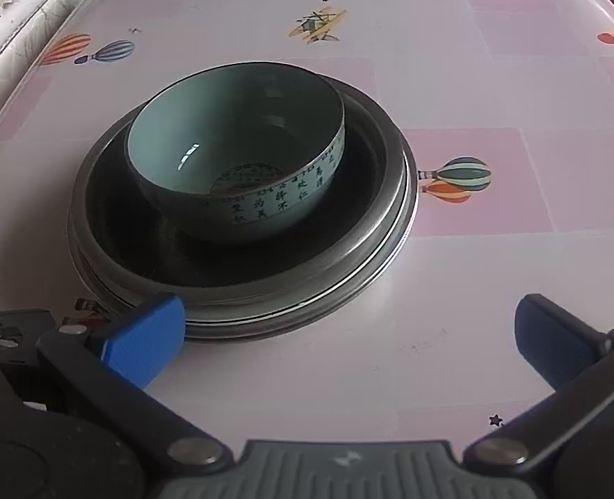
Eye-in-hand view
Figure out whether the spot at pixel (45, 167) or the spot at pixel (498, 281) is nearer the camera. -> Should be the spot at pixel (498, 281).
Give me the depth of the spot at pixel (539, 480). Roughly is fine. -> It's about 6 cm away.
what depth is the spot at pixel (41, 131) at
Roughly is fine. -> 39 cm, roughly.
